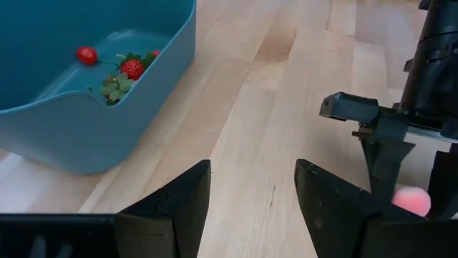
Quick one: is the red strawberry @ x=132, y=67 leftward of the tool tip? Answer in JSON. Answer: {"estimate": true}
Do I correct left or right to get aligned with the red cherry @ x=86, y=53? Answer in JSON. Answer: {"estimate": "left"}
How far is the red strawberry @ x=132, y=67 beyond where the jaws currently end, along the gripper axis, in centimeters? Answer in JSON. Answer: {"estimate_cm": 20.2}
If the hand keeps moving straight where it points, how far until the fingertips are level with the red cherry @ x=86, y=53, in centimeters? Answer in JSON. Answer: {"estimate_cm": 24.2}
